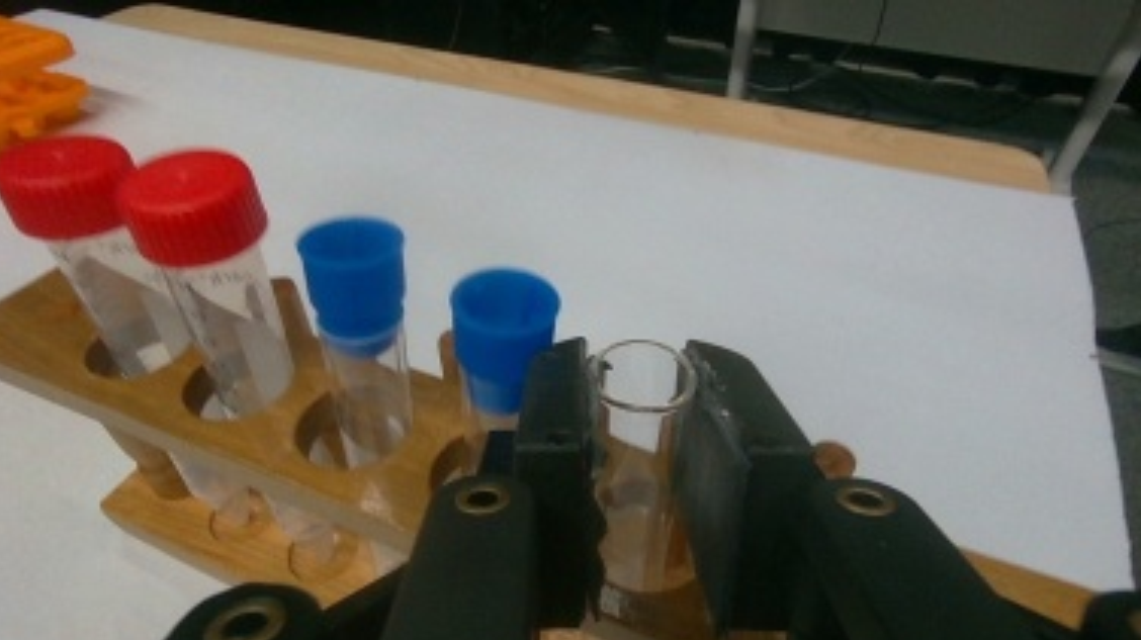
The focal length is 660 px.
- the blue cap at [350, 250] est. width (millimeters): 15
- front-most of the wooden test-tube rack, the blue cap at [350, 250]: blue cap
